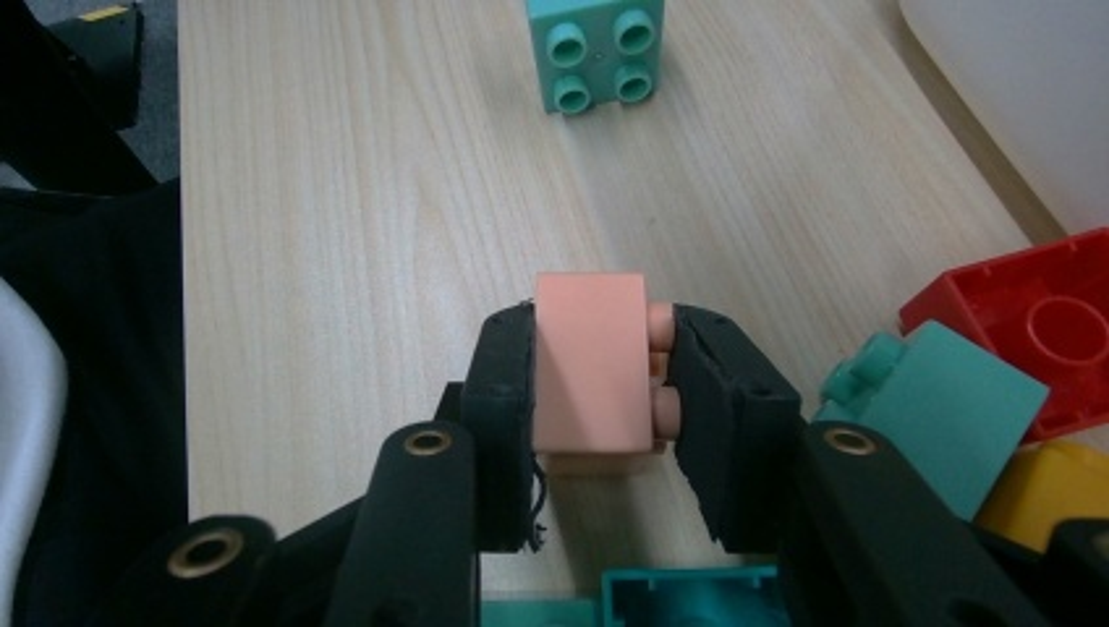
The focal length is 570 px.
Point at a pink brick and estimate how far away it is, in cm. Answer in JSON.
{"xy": [595, 361], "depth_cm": 9.4}
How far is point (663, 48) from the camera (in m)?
0.16
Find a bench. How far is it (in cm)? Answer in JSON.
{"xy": [341, 197], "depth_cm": 15.3}
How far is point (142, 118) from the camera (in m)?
1.05
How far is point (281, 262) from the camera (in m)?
0.15
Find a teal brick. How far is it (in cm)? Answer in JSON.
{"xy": [595, 48], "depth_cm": 13.7}
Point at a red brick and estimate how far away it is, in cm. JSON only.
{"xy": [1034, 320], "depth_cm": 10.2}
